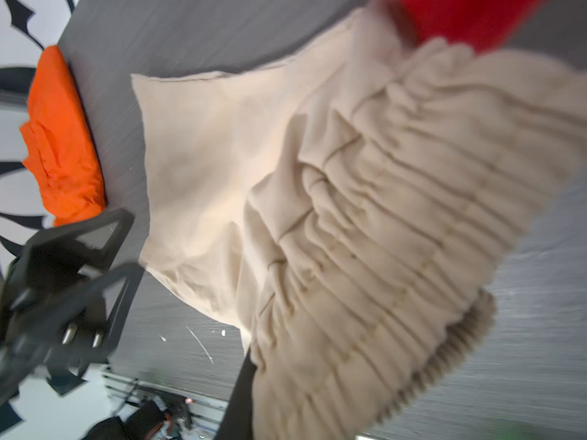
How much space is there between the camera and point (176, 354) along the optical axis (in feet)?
1.58

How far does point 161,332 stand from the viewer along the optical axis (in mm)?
497

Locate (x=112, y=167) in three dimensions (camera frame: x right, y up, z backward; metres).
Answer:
(-0.349, 0.096, -0.482)

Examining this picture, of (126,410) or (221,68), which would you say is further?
(126,410)

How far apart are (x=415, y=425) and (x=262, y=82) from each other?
377mm

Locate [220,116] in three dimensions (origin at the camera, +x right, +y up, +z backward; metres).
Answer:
(-0.092, 0.121, -0.311)

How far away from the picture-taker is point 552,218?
175mm

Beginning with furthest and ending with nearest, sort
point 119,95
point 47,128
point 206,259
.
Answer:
point 47,128 → point 119,95 → point 206,259

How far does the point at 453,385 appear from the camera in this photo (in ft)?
0.75

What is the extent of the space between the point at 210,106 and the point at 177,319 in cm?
35.4

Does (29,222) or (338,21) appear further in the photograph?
(29,222)

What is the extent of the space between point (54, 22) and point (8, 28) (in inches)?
3.19

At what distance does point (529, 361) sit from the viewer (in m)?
0.20

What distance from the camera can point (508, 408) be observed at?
208 mm

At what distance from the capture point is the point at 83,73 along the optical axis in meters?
0.48

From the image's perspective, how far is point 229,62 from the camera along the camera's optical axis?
296mm

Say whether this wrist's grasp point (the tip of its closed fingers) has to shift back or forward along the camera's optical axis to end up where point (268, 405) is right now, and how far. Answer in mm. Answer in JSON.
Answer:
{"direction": "back", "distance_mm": 28}

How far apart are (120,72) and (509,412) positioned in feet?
2.12

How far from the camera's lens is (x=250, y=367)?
0.08 meters

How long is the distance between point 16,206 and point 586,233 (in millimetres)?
1031

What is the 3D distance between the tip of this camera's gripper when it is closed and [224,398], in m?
0.42

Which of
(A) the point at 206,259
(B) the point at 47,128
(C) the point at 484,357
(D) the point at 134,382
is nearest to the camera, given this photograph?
(C) the point at 484,357

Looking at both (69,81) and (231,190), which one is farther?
(69,81)

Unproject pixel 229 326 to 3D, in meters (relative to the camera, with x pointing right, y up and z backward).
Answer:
(-0.100, -0.154, -0.382)

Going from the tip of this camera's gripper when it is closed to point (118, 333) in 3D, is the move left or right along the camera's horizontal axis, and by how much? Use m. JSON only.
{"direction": "left", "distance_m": 0.144}

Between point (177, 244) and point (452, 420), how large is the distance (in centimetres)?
40.7

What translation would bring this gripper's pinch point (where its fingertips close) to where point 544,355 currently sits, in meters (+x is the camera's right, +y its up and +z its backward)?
(0.196, -0.047, -0.096)
